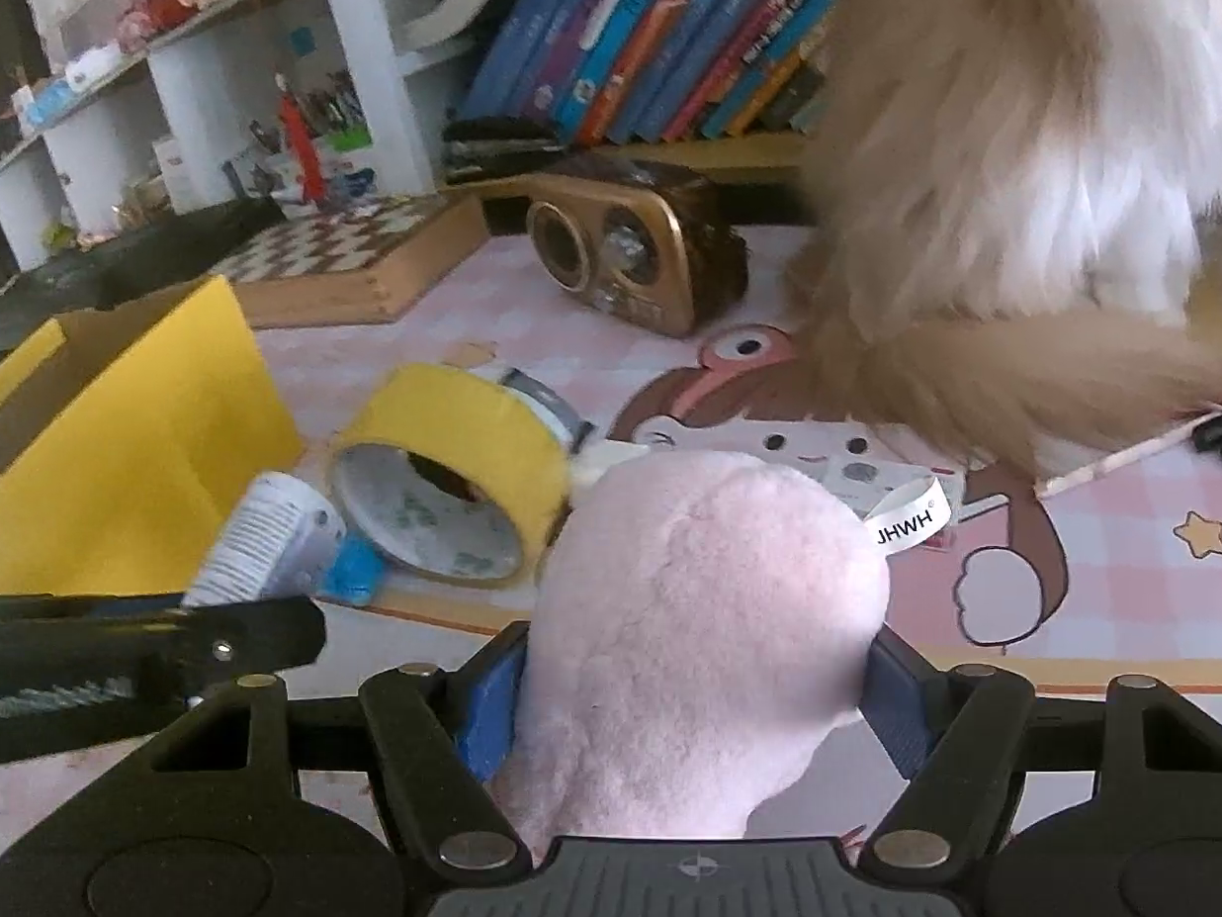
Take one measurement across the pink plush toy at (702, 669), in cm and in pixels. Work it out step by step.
True span ≈ 5.8 cm
Edge pixels: (530, 629), (856, 705)
Span in pixels = √((856 − 530)² + (705 − 629)²) = 335 px
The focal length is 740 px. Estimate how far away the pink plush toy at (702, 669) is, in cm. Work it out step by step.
Depth = focal length × true span ÷ span in pixels = 740 × 5.8 ÷ 335 = 12.8 cm
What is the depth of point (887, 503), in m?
0.28
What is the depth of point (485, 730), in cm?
10.3
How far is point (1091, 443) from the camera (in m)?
0.29
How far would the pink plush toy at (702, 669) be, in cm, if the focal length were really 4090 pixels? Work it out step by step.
Depth = focal length × true span ÷ span in pixels = 4090 × 5.8 ÷ 335 = 70.8 cm
